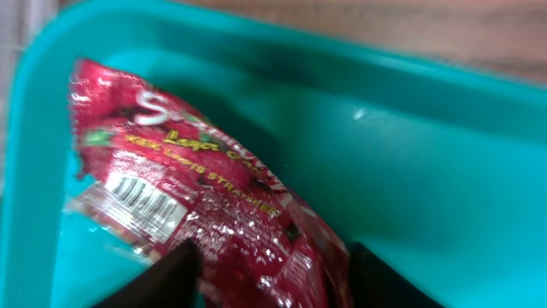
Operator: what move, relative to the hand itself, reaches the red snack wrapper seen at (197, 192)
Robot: 21 millimetres to the left, 28 millimetres up and 5 millimetres back, relative to the hand.
